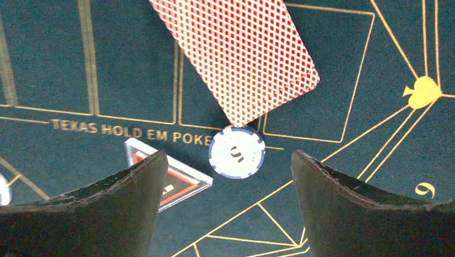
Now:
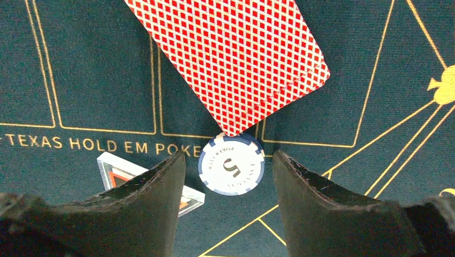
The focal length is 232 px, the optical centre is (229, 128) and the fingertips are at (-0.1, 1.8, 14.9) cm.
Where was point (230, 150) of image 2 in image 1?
[236, 139]
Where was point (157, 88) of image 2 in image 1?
[178, 85]
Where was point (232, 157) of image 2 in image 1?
[237, 145]
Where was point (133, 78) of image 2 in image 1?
[159, 77]
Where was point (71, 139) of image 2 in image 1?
[104, 125]
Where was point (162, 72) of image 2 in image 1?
[183, 73]
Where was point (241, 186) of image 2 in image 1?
[244, 171]
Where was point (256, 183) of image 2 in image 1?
[256, 168]
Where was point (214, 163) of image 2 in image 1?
[222, 149]
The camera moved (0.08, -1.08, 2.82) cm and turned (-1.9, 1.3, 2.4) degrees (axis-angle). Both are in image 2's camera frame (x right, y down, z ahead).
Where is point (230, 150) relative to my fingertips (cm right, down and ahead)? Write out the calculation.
Match in image 1: (236, 139)
Lens distortion: small
With the camera's turn undone = (236, 139) rotated by (1.9, -1.3, -2.4) degrees = (231, 131)
Shift in y = 131 − 150 = -19 px
Pixels from centre = 131 − 128 = 3 px
Depth = (focal length × move down − pixels from centre × move ahead) / shift = (232 × (-1.08) − 3 × 2.82) / (-19) = (-250.56 − 8.46) / (-19) = -259.02 / (-19) = 13.6 cm
Right of the camera = (x − centre x) × depth / focal length = (230 − 229) × 13.6 / 232 = 0.1 cm
Down from the camera = (y − centre y) × depth / focal length = (150 − 128) × 13.6 / 232 = 1.3 cm
From the fingertips = (right, down, depth) − fingertips = (0.1, 1.3, 13.6) − (-0.1, 1.8, 14.9) = (0.2, -0.5, -1.3) cm
Is that point where the fingertips would close? maybe
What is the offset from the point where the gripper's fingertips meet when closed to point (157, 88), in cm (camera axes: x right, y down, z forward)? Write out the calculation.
Match in image 1: (178, 85)
Lens distortion: small
With the camera's turn undone = (178, 85) rotated by (1.9, -1.3, -2.4) degrees = (170, 79)
Shift in x = 170 − 157 = 13 px
Pixels from centre = 170 − 229 = -59 px
Depth = (focal length × move right − pixels from centre × move ahead) / shift = (232 × 0.08 − (-59) × 2.82) / 13 = (18.56 − (-166.38)) / 13 = 184.94 / 13 = 14.2 cm
Right of the camera = (x − centre x) × depth / focal length = (157 − 229) × 14.2 / 232 = -4.4 cm
Down from the camera = (y − centre y) × depth / focal length = (88 − 128) × 14.2 / 232 = -2.4 cm
From the fingertips = (right, down, depth) − fingertips = (-4.4, -2.4, 14.2) − (-0.1, 1.8, 14.9) = (-4.3, -4.2, -0.7) cm
Is that point where the fingertips would close? no
